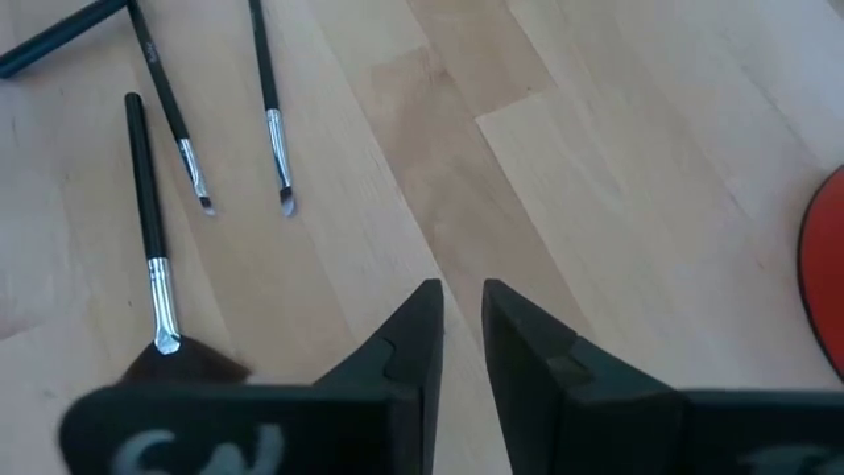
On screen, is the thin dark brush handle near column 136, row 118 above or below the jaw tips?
Above
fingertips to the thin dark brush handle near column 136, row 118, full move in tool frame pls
14.5 centimetres left, then 3.8 centimetres up, then 11.0 centimetres forward
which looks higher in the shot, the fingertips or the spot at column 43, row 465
The fingertips
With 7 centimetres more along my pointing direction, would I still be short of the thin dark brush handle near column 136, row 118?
Yes
